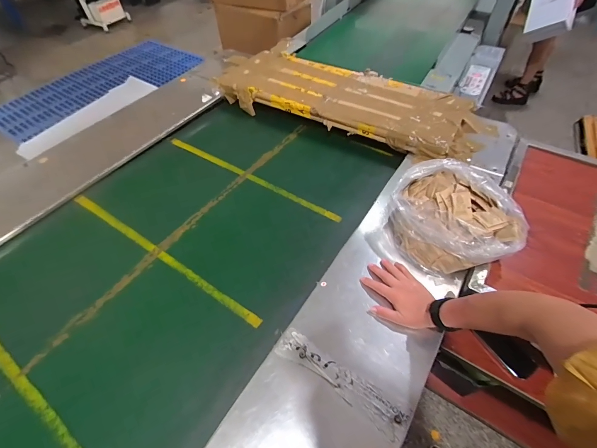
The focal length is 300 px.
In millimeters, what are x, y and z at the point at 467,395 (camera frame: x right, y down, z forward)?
(621, 630, 1102)

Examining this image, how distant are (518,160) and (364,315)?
64.9cm

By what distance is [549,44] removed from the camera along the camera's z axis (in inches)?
69.51

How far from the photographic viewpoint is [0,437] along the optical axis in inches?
21.75

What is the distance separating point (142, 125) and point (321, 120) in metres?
0.743

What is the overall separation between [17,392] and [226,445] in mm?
443

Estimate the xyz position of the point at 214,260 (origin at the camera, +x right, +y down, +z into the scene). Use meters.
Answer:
(-0.220, 0.097, 0.789)

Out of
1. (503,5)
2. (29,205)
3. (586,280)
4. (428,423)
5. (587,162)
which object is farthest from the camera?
(503,5)

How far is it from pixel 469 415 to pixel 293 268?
38.83 inches

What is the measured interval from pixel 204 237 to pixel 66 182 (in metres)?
0.673

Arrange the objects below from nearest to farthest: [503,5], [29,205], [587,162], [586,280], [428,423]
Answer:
[586,280]
[587,162]
[29,205]
[428,423]
[503,5]

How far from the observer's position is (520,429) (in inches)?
40.70

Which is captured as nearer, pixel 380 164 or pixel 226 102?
pixel 380 164

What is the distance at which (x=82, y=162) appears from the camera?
3.690 ft

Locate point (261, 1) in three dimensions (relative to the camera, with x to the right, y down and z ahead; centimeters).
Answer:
(-24.8, -148.7, 200.4)

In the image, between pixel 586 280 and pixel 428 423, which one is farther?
pixel 428 423

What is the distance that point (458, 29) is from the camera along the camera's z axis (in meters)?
1.402

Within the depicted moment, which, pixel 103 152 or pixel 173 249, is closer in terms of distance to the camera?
pixel 173 249

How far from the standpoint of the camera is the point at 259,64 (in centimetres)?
126.9

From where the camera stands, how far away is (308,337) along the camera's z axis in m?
0.609

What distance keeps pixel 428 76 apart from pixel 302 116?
49.9 cm

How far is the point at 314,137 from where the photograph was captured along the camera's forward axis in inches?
43.11

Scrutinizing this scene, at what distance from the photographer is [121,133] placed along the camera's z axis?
1.203 m
